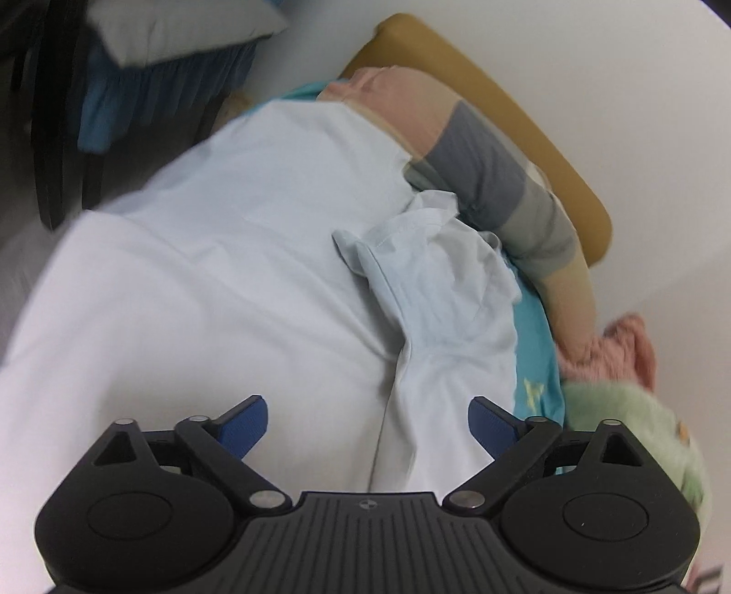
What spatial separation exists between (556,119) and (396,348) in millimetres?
814

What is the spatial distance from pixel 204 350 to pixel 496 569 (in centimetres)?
17.9

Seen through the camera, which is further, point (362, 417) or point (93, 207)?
point (93, 207)

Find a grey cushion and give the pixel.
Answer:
[182, 27]

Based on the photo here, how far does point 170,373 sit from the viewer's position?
161 mm

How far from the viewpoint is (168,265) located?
7.06 inches

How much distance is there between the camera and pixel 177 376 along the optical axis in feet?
0.534

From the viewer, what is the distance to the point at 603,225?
76.2cm

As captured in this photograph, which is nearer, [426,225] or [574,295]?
[426,225]

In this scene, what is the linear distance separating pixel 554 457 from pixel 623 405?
1.252 feet

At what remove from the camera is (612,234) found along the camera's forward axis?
832 millimetres

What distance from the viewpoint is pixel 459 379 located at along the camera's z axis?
27.0 centimetres

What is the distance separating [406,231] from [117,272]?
0.229 metres

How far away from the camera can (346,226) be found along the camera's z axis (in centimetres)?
28.8

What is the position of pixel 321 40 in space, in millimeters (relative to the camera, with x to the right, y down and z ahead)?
(-118, -707, 648)

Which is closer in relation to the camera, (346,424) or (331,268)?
(346,424)

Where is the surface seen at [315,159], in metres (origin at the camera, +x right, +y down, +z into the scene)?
(-0.048, -0.147, 0.290)

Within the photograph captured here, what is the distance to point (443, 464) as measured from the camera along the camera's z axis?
0.221 metres
